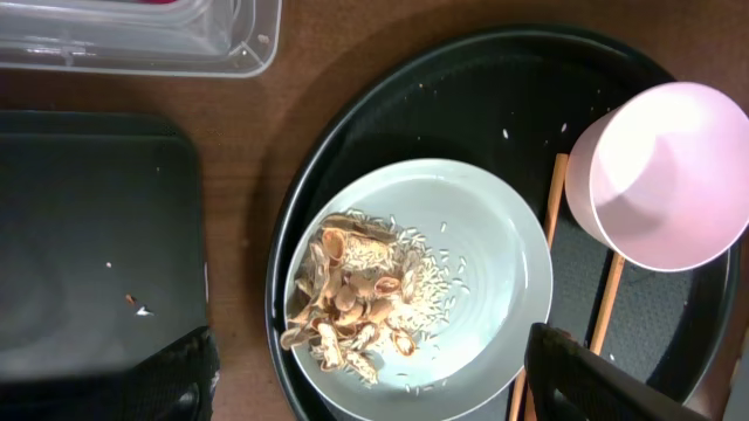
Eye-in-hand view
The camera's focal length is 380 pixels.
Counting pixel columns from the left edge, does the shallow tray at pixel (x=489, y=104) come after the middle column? yes
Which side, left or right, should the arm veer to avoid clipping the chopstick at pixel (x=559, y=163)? left
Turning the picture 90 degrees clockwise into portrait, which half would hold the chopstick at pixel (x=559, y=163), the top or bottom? bottom
